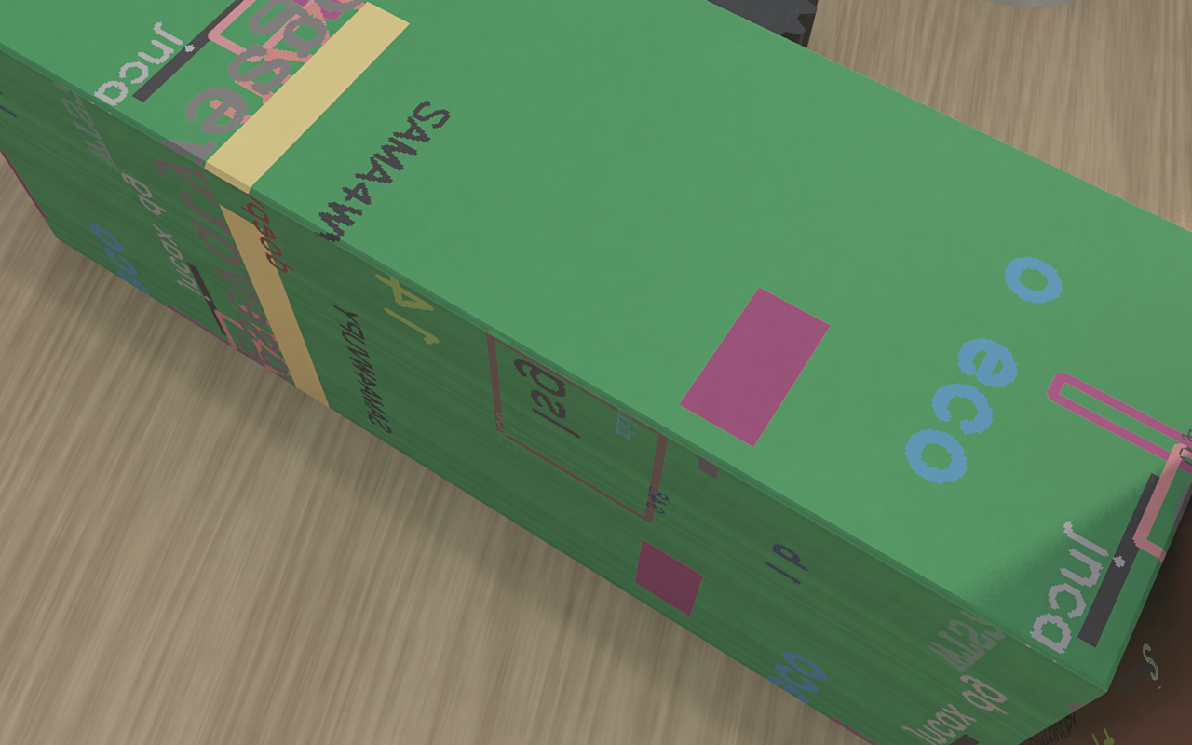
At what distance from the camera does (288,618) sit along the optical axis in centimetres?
22.1

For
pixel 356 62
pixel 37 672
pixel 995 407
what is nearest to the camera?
pixel 995 407

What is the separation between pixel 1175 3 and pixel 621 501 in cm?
21.3

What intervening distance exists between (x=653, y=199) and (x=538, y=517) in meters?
0.069

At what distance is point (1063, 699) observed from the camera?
0.155 meters

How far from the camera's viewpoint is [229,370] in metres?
0.245

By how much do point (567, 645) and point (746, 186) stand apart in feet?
0.302

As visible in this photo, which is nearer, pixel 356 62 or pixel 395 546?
pixel 356 62

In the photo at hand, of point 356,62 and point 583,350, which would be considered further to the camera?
point 356,62

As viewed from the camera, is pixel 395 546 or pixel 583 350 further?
pixel 395 546

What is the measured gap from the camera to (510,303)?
0.169m

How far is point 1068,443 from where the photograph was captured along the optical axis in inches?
6.35

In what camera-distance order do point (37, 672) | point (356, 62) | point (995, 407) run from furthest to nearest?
point (37, 672), point (356, 62), point (995, 407)

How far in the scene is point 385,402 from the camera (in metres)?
0.218

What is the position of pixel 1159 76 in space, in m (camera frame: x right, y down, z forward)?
(0.136, -0.071, 0.289)

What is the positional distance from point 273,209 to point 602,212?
0.049 meters

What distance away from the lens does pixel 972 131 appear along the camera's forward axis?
186mm

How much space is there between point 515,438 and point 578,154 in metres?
0.047

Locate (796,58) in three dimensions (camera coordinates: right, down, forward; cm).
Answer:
(3.2, -5.0, 19.2)

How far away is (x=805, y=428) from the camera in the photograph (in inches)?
6.35

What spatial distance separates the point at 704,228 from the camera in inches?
6.94

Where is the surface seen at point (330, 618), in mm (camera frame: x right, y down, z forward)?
(-49, 45, 221)

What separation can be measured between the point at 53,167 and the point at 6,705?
9.7 centimetres
